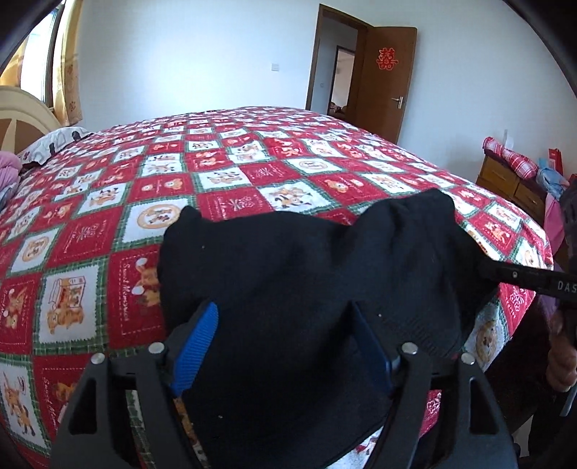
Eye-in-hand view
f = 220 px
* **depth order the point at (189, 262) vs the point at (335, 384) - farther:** the point at (189, 262)
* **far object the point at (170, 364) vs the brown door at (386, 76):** the brown door at (386, 76)
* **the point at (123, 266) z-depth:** 144 mm
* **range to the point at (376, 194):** 289 mm
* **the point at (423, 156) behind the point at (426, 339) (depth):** 1599 mm
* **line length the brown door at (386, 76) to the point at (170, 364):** 2760 mm
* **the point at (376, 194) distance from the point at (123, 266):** 312 mm
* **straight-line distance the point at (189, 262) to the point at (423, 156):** 2313 mm
